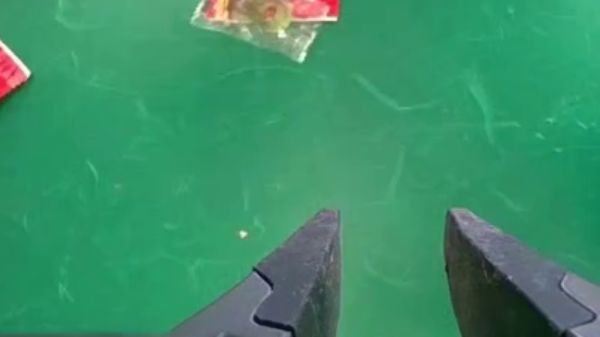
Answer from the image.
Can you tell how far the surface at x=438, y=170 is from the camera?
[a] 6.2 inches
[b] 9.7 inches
b
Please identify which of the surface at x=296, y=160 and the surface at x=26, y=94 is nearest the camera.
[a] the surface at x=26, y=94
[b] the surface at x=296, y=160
b
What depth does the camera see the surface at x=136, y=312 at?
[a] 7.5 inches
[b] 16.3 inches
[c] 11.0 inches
c
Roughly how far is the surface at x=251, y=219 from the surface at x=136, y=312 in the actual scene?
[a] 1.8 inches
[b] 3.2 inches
b
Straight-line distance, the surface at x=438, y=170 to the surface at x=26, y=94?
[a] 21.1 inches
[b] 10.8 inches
b
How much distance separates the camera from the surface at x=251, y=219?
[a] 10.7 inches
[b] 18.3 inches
a
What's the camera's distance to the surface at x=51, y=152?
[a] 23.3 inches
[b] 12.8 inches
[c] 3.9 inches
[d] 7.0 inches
b
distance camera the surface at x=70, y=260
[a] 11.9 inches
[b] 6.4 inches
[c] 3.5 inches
a
